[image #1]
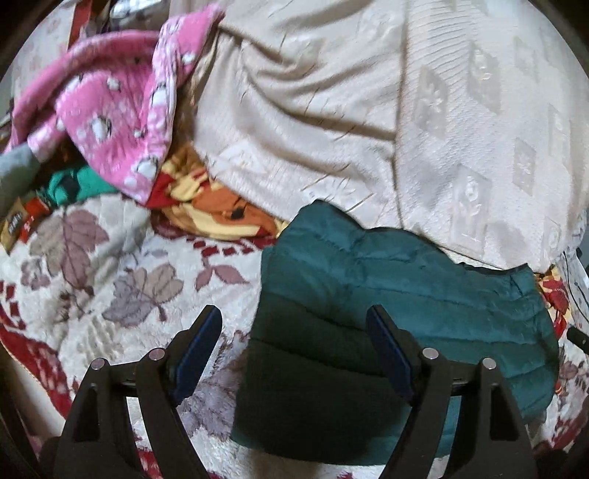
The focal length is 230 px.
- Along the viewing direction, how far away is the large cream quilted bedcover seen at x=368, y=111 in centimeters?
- 36.8 cm
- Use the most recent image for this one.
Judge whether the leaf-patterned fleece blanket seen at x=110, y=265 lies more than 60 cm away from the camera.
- No
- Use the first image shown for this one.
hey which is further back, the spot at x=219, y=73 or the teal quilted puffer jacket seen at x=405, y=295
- The spot at x=219, y=73
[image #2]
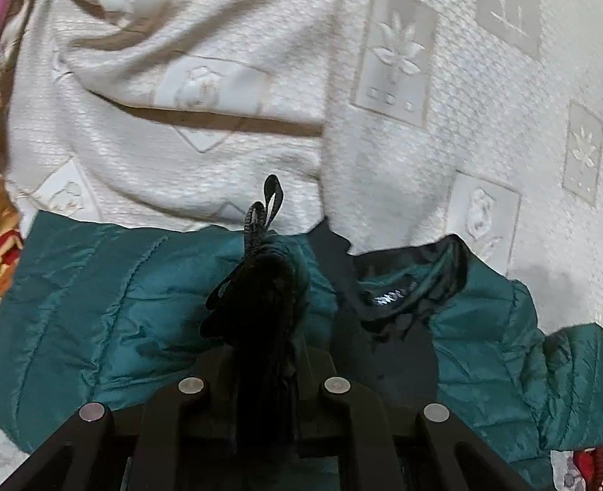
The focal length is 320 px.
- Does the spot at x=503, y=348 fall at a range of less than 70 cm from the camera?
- Yes
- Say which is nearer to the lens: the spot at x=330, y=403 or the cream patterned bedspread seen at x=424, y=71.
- The spot at x=330, y=403
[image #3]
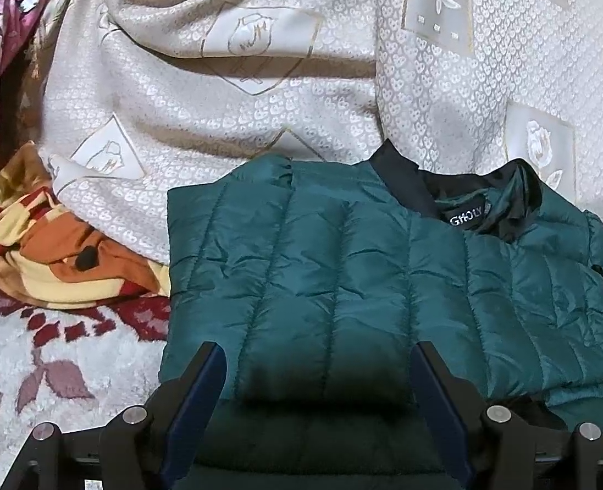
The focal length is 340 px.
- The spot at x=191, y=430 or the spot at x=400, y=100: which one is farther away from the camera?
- The spot at x=400, y=100
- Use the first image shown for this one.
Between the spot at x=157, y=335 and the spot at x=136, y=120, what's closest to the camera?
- The spot at x=157, y=335
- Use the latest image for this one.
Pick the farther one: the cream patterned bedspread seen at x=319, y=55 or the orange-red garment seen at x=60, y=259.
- The cream patterned bedspread
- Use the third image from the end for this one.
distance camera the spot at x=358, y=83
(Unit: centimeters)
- 35.3 cm
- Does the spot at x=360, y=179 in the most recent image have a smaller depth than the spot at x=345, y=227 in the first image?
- No
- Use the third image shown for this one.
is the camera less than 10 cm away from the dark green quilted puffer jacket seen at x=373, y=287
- No
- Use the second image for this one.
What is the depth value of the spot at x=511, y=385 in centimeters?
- 28.7 cm
